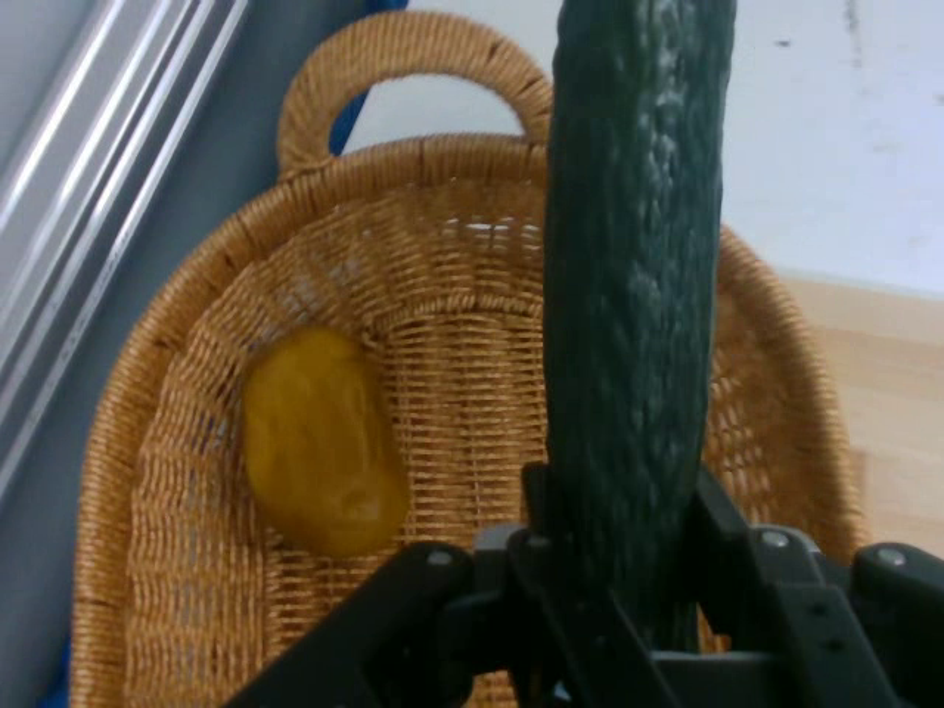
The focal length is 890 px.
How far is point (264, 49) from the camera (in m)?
0.599
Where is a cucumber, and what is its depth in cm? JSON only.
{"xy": [640, 65], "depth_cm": 13.9}
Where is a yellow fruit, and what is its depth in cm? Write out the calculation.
Location: (326, 472)
Opposite edges: (287, 337), (350, 555)
Size in pixels = √((350 - 287)² + (555 - 337)²) = 227 px
True size ≈ 8.7 cm
Distance = focal length · true size / size in pixels = 890 · 8.7 / 227 = 34.1 cm
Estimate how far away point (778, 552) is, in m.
0.132
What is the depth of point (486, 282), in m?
0.387
